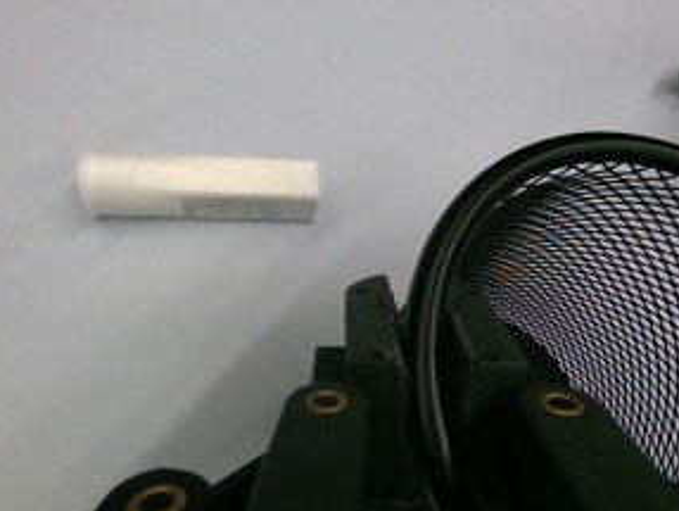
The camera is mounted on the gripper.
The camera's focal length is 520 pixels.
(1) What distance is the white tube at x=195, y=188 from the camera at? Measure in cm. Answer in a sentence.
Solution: From the viewpoint of this photo, the white tube at x=195, y=188 is 20.2 cm away.
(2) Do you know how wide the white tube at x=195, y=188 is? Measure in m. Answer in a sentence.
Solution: Width-wise, the white tube at x=195, y=188 comes in at 0.024 m.
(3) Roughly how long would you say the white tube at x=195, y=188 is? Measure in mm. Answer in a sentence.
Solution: The overall length of the white tube at x=195, y=188 works out to 91 mm.
